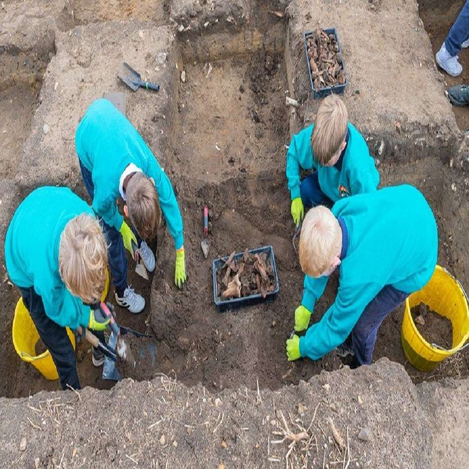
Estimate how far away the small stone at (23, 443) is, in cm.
262.9
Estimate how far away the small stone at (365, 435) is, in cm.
251.6
